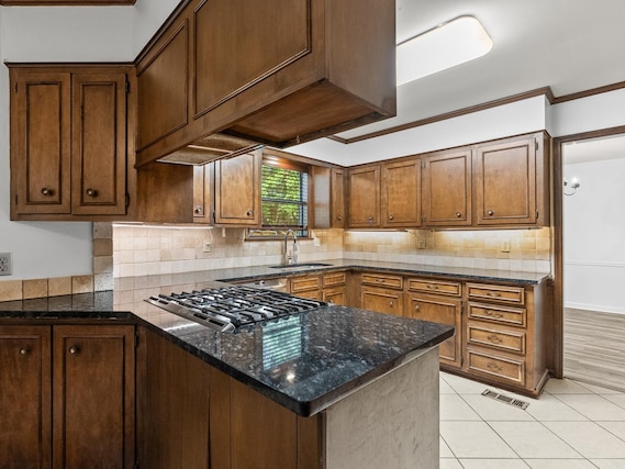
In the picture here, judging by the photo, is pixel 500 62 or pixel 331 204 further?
pixel 331 204

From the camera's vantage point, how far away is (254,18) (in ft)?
3.73

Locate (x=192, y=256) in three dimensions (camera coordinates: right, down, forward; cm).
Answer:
(-117, 21, 327)

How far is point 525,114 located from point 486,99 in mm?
384

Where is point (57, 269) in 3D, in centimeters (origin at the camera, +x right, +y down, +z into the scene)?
(-163, 23, 212)

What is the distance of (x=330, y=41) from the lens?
3.09ft

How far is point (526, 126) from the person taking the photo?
3244 mm

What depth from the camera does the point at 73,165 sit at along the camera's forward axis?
197 centimetres

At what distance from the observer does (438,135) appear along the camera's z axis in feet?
12.6

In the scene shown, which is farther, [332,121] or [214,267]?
[214,267]

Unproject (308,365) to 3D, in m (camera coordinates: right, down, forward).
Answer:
(-0.01, 0.36, 0.93)

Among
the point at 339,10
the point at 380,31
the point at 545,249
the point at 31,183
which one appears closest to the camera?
the point at 339,10

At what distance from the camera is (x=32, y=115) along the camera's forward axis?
195cm

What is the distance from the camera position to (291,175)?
4391 mm

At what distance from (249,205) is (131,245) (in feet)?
3.69

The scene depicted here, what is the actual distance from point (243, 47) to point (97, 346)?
5.04 ft

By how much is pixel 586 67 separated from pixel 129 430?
406 centimetres

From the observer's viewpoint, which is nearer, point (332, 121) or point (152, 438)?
point (332, 121)

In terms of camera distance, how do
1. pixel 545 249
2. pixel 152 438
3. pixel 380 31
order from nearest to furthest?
pixel 380 31 → pixel 152 438 → pixel 545 249

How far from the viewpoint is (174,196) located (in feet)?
7.26

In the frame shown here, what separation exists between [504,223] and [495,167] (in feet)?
1.82

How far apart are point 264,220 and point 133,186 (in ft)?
6.85

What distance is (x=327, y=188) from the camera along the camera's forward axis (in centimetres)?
451
